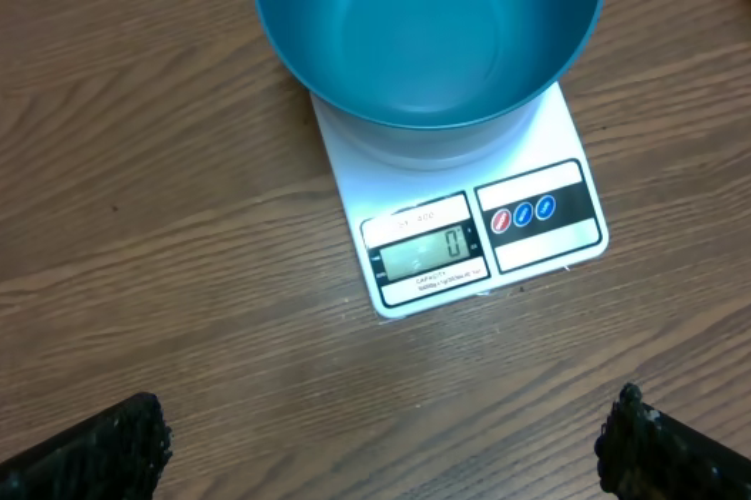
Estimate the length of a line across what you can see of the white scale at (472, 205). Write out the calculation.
True size ≈ 15.1 cm
Edges: (345, 210), (581, 141)
Size in pixels = √((581 − 345)² + (210 − 141)²) = 246 px
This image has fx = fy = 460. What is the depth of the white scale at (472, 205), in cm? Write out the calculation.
Distance = focal length × true size ÷ size in pixels = 460 × 15.1 ÷ 246 = 28.2 cm
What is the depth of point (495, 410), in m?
0.287
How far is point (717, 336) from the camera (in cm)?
29.0
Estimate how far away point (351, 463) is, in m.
0.284
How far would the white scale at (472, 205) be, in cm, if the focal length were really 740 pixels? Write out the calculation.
Distance = focal length × true size ÷ size in pixels = 740 × 15.1 ÷ 246 = 45.4 cm
